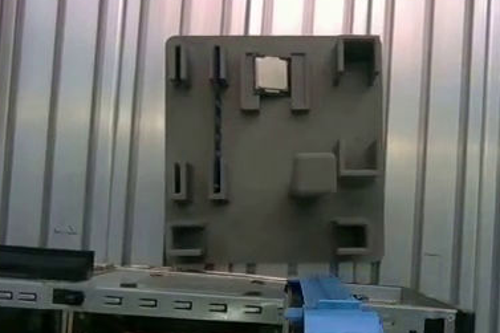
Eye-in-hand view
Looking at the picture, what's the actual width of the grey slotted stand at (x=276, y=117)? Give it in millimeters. Just about 204 mm.
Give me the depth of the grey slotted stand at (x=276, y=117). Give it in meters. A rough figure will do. Depth: 0.50 m.
